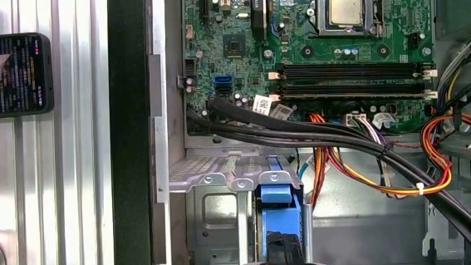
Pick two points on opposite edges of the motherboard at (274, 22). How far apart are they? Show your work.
True size ≈ 24.3 cm
Opposite edges: (184, 22), (431, 22)
Apparent size = 431 - 184 = 247 px
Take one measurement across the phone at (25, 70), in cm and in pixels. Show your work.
True size ≈ 7.9 cm
Opposite edges: (25, 33), (25, 114)
Apparent size = 114 - 33 = 81 px
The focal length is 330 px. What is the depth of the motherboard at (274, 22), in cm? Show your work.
Distance = focal length * true size / apparent size = 330 * 24.3 / 247 = 32.5 cm
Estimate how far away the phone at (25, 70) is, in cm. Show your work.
Distance = focal length * true size / apparent size = 330 * 7.9 / 81 = 32.2 cm
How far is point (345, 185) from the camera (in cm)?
33.9
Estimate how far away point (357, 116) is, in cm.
30.0
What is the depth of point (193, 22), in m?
0.317
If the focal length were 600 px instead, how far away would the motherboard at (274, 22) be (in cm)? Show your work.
Distance = focal length * true size / apparent size = 600 * 24.3 / 247 = 59.0 cm
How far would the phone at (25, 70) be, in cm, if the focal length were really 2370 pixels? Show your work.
Distance = focal length * true size / apparent size = 2370 * 7.9 / 81 = 231.1 cm
